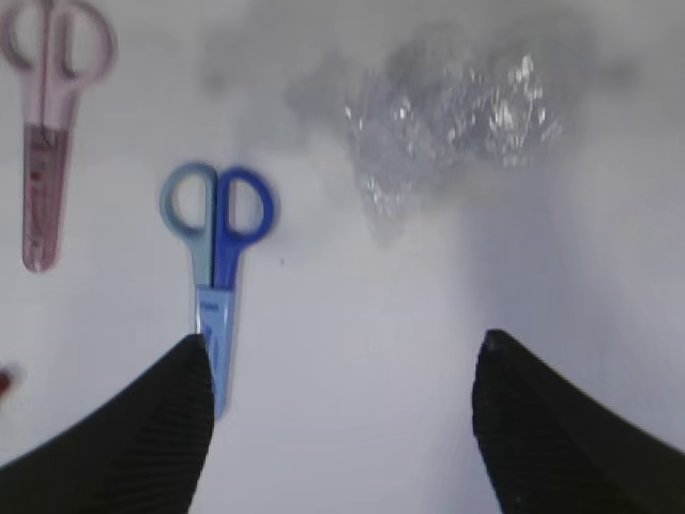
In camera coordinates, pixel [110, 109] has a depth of 245 mm.
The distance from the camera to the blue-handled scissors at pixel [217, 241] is 247 mm.
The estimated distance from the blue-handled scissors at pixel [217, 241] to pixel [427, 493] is 161 mm.
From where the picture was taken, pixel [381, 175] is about 237 mm away.
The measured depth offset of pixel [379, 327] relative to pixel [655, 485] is 187 mm.
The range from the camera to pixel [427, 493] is 263 mm.
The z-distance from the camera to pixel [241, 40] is 233 mm.
